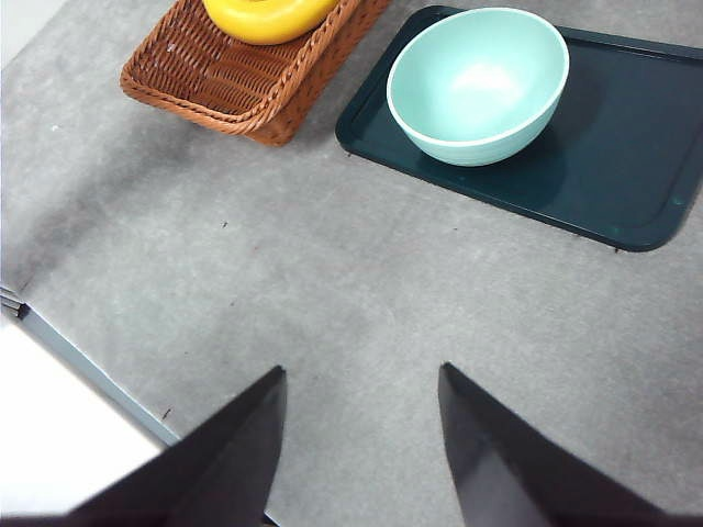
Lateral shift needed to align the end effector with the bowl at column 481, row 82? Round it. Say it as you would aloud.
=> right by nine centimetres
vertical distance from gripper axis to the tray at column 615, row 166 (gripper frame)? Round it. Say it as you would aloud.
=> up by one centimetre
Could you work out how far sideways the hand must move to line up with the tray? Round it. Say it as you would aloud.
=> right by seventeen centimetres
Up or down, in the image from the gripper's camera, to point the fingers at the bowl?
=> up
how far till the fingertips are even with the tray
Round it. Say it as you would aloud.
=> twenty-three centimetres
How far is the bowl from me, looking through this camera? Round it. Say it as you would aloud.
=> thirty-eight centimetres
